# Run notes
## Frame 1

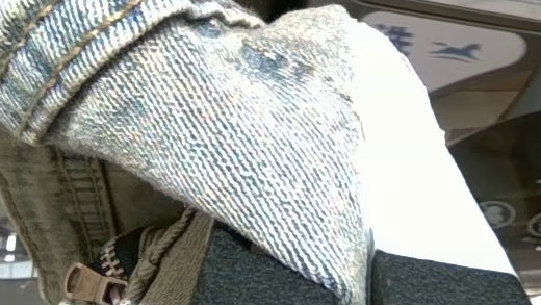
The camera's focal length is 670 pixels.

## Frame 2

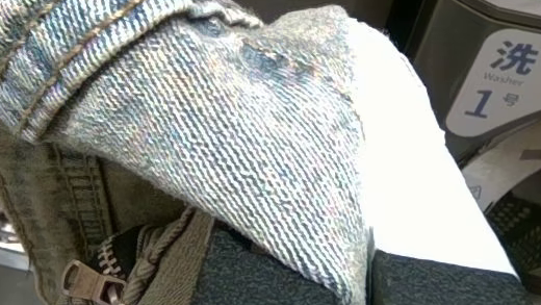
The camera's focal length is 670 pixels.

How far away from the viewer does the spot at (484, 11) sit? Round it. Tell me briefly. 57 centimeters.
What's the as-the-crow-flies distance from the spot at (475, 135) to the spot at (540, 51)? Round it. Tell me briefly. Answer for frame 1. Around 14 centimeters, point to point.
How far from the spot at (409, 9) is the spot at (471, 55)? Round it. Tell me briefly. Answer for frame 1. Approximately 8 centimeters.
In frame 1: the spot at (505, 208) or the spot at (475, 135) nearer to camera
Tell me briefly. The spot at (475, 135) is closer to the camera.
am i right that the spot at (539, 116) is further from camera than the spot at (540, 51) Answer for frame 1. yes
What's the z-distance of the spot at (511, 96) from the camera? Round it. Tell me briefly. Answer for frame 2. The camera is 64 centimeters from the spot at (511, 96).
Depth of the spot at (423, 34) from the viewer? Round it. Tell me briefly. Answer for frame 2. The spot at (423, 34) sits about 63 centimeters away.
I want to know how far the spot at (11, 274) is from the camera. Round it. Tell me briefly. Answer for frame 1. About 95 centimeters from the camera.
